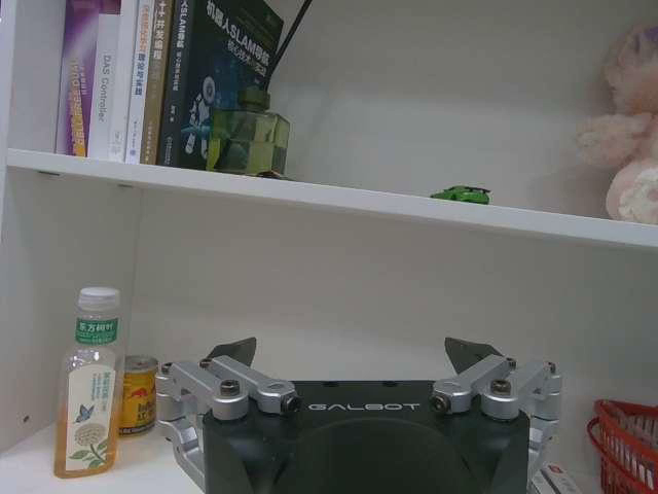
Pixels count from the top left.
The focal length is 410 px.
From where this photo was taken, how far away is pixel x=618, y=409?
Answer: ~0.555 m
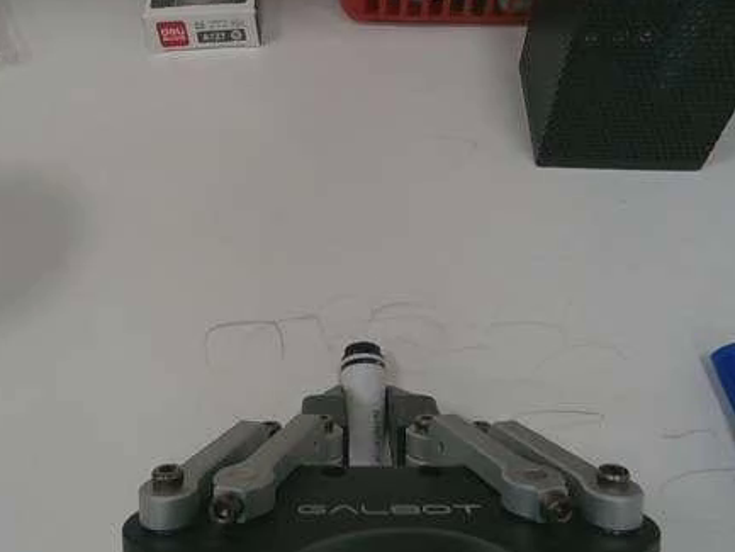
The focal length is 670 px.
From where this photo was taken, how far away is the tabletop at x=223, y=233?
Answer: ~0.274 m
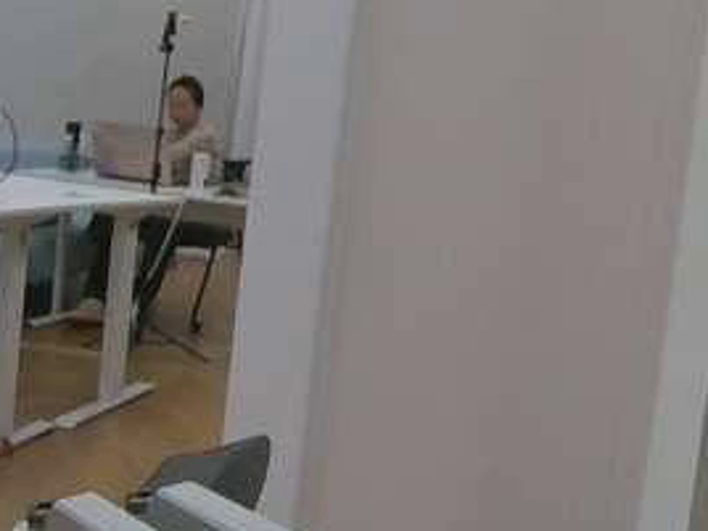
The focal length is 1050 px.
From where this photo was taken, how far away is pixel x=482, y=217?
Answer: ~0.631 m
